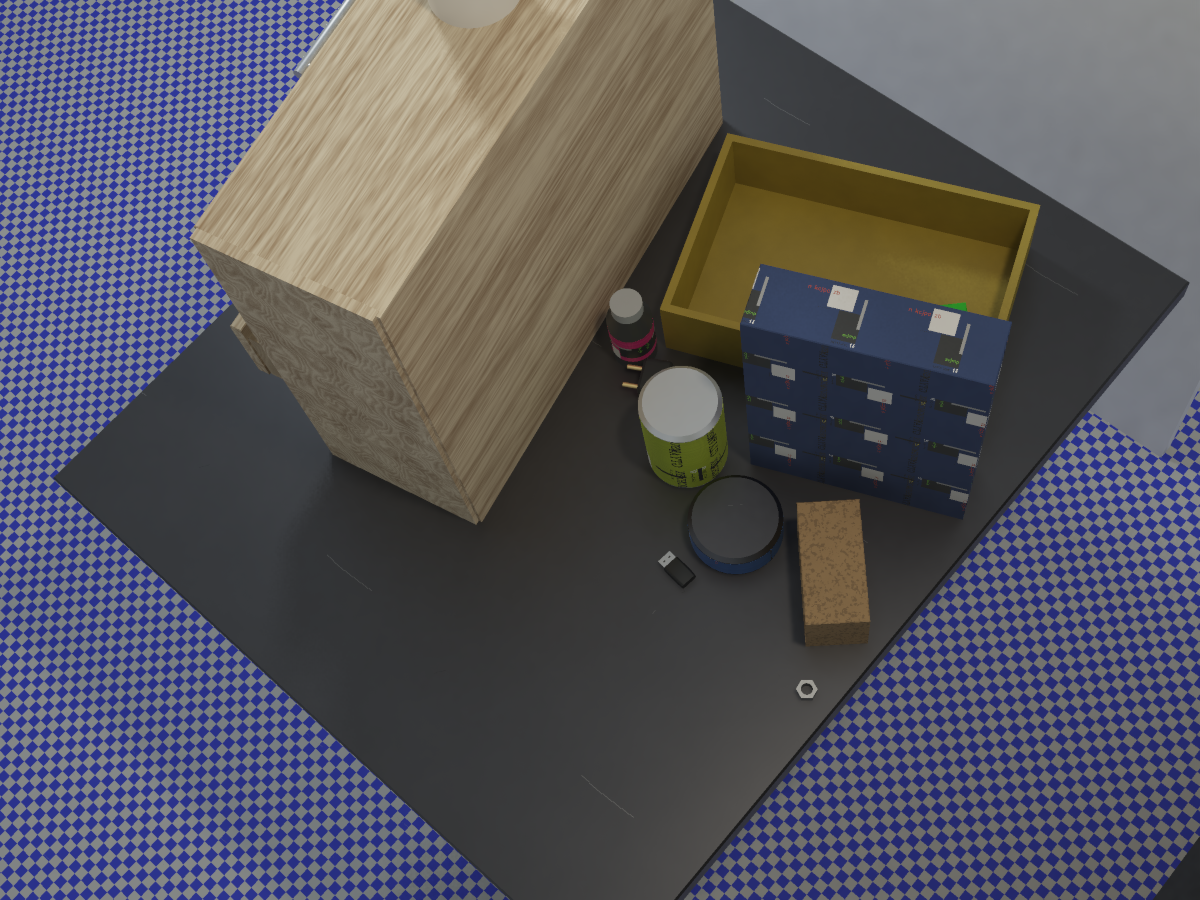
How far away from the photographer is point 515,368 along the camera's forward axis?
4.628 ft

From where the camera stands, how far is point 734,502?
56.56 inches

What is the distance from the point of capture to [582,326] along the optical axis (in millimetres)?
1520

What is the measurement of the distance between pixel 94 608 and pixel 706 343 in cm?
120.7

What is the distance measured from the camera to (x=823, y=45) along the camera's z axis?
2033 mm

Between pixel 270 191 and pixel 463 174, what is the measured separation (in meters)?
0.14

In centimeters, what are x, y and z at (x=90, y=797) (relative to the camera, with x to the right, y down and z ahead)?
(-69.7, 47.5, 221.1)

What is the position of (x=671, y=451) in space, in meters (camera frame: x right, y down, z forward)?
(0.062, 0.001, 1.409)

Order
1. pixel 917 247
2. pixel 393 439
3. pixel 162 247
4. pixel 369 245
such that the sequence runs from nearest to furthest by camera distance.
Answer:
pixel 369 245 → pixel 393 439 → pixel 917 247 → pixel 162 247

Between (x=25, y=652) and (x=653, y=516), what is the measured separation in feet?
4.02

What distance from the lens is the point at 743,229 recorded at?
1.59 meters

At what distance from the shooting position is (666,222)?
160.3 centimetres

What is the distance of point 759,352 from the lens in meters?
1.27

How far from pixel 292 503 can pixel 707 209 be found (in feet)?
1.57

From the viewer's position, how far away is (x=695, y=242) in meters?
1.51

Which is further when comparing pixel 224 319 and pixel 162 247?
pixel 162 247

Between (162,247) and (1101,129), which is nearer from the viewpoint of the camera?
(1101,129)

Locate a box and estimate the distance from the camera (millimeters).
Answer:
(833, 573), 1370 millimeters

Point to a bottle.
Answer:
(631, 328)
